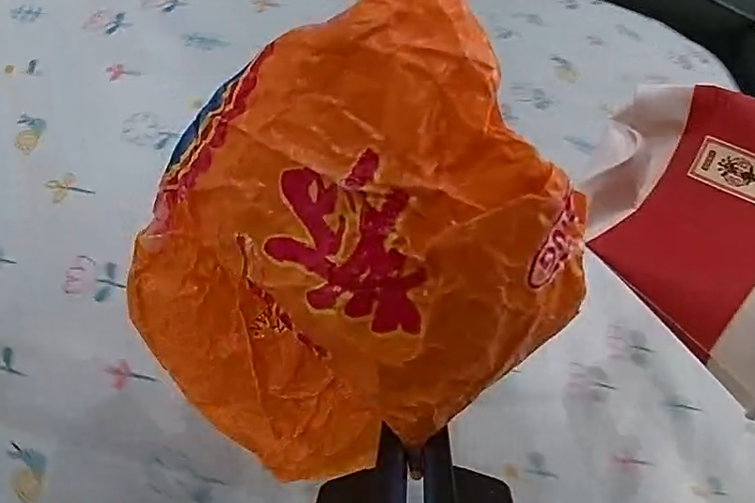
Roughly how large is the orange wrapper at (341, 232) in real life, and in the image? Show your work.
Physical size ≈ 7.4 cm
Endpoints: (244, 70), (452, 416)
Size in pixels = sqrt((452 - 244)^2 + (416 - 70)^2) = 404 px
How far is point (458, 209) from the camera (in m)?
0.09
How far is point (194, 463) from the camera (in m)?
0.17
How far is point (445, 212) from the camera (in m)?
0.09
